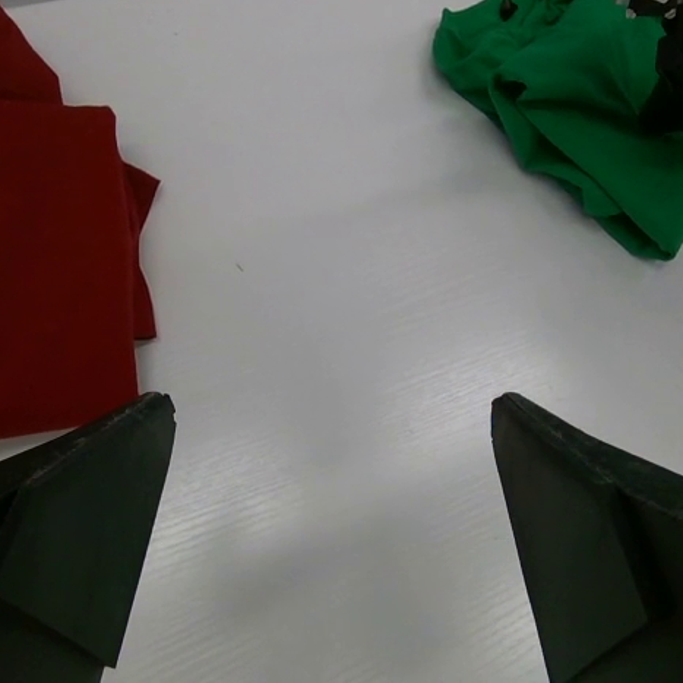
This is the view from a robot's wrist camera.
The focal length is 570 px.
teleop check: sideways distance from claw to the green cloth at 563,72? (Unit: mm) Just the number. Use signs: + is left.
-146
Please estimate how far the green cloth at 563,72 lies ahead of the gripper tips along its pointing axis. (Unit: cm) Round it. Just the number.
30
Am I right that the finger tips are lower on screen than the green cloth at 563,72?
yes
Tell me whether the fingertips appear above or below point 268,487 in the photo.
above
